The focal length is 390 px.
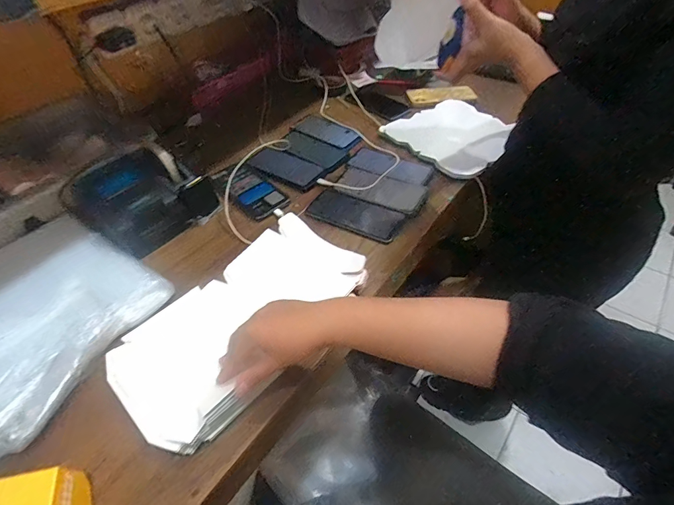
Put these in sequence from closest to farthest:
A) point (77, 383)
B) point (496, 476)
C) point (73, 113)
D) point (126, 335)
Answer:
point (77, 383) < point (126, 335) < point (496, 476) < point (73, 113)

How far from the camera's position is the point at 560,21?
24.53 inches

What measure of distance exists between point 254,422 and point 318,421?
40.3 cm

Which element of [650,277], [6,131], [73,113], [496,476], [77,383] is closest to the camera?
[77,383]

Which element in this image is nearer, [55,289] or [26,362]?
[26,362]

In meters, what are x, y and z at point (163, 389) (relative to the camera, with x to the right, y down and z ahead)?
(-0.200, 0.158, 0.449)

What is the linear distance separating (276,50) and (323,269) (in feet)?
2.057

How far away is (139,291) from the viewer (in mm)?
542

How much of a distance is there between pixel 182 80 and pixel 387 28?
0.490 m

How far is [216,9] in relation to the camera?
0.831 meters

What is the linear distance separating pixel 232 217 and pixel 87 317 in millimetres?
256

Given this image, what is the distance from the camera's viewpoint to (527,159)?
65.7cm

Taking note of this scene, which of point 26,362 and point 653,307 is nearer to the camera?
point 26,362

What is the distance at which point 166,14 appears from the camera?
79.9cm

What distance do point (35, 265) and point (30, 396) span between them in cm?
22.2

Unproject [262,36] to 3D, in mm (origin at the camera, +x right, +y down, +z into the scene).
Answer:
(-170, -495, 892)

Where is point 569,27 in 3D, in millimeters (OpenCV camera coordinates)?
(370, -358, 612)

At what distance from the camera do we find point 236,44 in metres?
0.887

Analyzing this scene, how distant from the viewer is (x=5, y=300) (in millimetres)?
529

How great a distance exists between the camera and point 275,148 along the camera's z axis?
0.779 meters

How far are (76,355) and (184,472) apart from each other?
0.190 m

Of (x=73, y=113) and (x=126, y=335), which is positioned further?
(x=73, y=113)

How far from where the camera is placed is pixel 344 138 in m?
0.820
